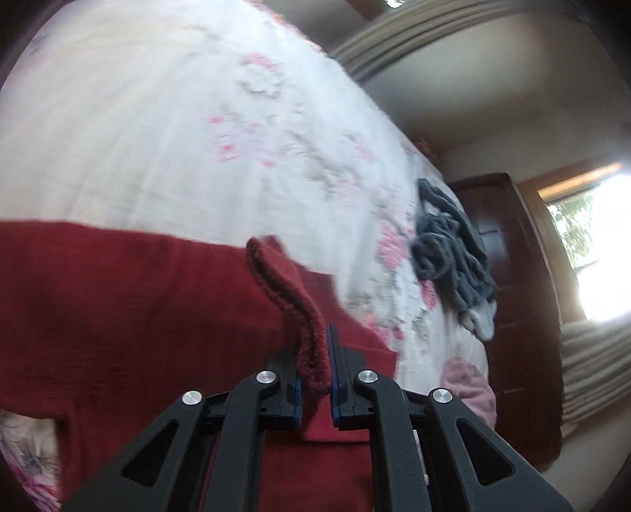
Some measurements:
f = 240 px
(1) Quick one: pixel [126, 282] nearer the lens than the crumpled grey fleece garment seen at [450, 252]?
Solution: yes
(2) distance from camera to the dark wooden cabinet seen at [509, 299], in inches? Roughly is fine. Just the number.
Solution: 37
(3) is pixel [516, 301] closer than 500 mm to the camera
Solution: no
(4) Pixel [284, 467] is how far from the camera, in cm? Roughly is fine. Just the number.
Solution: 20
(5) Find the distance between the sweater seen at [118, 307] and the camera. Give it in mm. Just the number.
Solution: 153
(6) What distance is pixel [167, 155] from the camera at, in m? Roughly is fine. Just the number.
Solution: 0.24
